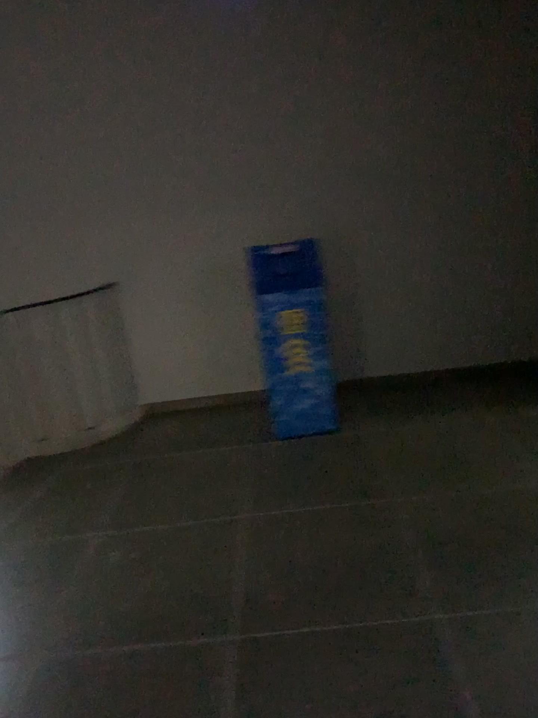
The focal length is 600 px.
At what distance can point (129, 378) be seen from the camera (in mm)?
4000

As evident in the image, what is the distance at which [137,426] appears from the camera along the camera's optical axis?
3.84 metres

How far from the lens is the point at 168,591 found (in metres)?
2.21

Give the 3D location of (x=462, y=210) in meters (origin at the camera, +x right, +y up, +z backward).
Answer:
(1.19, 0.86, -3.67)

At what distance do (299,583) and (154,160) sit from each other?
102 inches

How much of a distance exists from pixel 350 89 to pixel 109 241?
1712 mm

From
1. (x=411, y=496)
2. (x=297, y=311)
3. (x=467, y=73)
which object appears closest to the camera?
(x=411, y=496)

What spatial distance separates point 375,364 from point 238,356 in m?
0.91

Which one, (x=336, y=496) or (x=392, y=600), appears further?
(x=336, y=496)

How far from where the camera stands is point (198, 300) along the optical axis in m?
3.85

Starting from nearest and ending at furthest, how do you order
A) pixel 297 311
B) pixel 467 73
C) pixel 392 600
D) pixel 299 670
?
pixel 299 670, pixel 392 600, pixel 297 311, pixel 467 73

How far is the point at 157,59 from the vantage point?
344 cm

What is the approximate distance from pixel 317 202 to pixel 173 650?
2.63 m

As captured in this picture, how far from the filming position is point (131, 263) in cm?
378

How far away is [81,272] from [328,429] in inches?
72.5

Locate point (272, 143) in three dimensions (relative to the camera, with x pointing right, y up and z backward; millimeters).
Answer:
(24, 1242, -3574)

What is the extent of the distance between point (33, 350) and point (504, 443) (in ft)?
9.65

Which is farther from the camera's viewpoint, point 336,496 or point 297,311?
point 297,311

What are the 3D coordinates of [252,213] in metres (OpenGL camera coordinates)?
(-0.10, 0.85, -3.70)

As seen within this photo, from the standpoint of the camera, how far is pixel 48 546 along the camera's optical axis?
2.62 m

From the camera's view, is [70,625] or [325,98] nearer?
[70,625]

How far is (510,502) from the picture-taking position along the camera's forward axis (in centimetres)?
248

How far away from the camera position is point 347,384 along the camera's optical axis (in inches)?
157
